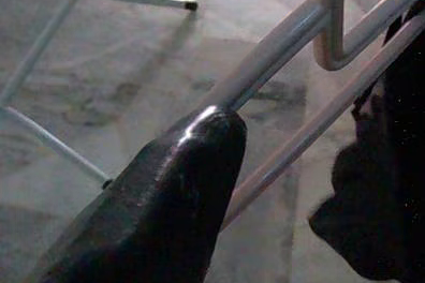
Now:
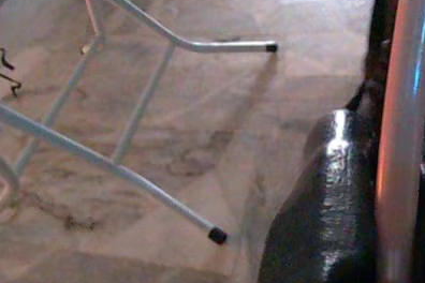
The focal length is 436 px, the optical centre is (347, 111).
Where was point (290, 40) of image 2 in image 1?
[211, 0]
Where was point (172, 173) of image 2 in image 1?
[68, 121]
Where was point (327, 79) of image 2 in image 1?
[244, 45]
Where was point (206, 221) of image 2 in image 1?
[102, 172]
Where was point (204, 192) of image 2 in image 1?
[102, 143]
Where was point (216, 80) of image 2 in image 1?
[127, 31]
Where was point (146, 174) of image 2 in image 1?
[39, 119]
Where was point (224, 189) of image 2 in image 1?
[125, 142]
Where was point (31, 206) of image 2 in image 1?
out of view
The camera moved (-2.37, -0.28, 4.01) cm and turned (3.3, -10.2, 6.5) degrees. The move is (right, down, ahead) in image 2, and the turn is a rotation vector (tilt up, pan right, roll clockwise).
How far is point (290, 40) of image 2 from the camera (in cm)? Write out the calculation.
Match in image 1: (211, 0)
Lens distortion: small
Corrected for the turn = (211, 0) rotated by (-3.3, 10.2, -6.5) degrees = (284, 41)
Parallax in x = 284 - 290 = -6 px, too small to triangulate
Depth by eye ~ 111.2 cm
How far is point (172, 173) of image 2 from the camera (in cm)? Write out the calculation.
Match in image 1: (68, 121)
Lens distortion: small
Corrected for the turn = (68, 121) rotated by (-3.3, 10.2, -6.5) degrees = (170, 169)
Parallax in y = 169 - 173 = -4 px, too small to triangulate
Depth by eye ~ 93.2 cm
